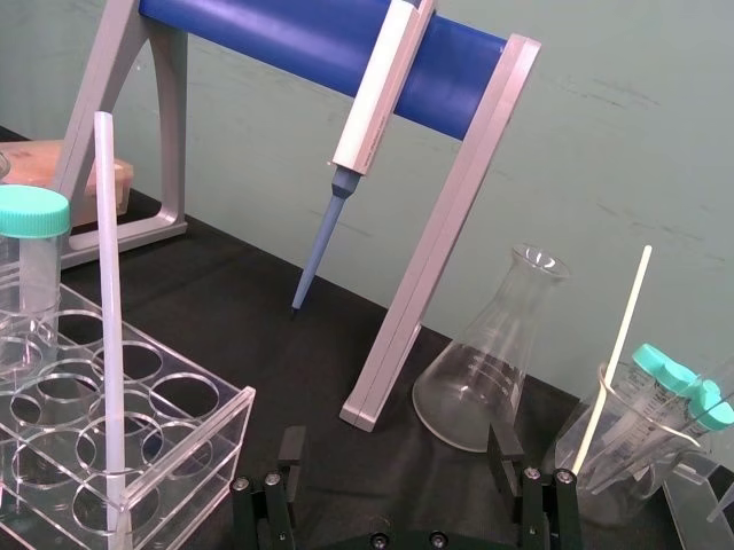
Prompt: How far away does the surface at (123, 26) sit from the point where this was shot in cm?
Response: 32.3 centimeters.

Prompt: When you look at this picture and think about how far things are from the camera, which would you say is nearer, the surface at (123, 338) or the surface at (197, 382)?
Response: the surface at (123, 338)

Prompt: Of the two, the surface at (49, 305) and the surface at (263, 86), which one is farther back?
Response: My answer is the surface at (263, 86).

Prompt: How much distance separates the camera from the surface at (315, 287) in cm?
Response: Around 48.5 centimeters.

